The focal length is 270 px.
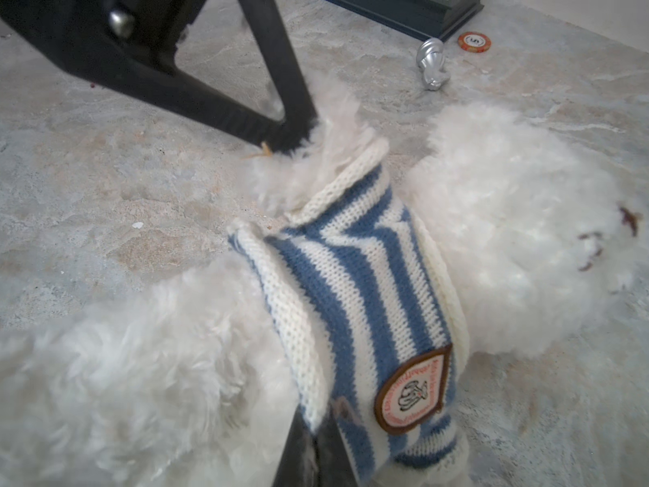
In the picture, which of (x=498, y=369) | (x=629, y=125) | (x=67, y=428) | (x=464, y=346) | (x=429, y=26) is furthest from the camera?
(x=429, y=26)

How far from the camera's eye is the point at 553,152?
0.444ft

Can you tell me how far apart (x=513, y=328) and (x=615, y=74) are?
1.307ft

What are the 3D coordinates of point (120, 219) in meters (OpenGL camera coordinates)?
(-0.185, 0.020, -0.238)

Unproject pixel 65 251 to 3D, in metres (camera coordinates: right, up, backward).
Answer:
(-0.222, -0.006, -0.220)

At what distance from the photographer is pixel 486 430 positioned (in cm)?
17.0

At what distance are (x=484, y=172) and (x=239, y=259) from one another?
4.68 inches

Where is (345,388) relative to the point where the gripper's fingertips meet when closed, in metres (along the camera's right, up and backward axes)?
(0.014, 0.010, -0.001)

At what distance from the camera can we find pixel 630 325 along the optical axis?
0.207 m

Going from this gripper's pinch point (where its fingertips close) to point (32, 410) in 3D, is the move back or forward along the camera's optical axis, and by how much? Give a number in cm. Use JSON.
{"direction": "back", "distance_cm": 1.8}

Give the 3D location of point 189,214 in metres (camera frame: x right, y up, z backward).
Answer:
(-0.123, 0.023, -0.242)

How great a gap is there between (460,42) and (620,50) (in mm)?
187

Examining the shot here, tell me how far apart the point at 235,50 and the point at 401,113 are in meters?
0.233

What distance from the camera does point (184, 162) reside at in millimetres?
273

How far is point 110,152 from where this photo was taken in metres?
0.277

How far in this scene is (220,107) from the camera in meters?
0.092

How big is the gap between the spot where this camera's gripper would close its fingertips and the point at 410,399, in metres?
0.042

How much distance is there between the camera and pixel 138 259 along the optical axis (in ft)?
0.719

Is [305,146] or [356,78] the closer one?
[305,146]

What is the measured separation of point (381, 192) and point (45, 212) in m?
0.309

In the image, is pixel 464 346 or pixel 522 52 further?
pixel 522 52

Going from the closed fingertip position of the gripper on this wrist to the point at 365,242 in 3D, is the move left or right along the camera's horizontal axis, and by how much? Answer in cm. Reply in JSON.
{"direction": "right", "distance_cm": 2.2}

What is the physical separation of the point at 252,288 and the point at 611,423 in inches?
9.33

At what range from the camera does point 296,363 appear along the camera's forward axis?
0.078 meters

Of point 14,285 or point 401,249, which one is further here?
point 14,285

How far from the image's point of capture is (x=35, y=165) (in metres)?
0.267

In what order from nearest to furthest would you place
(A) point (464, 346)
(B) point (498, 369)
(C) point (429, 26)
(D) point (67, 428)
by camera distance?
1. (D) point (67, 428)
2. (A) point (464, 346)
3. (B) point (498, 369)
4. (C) point (429, 26)
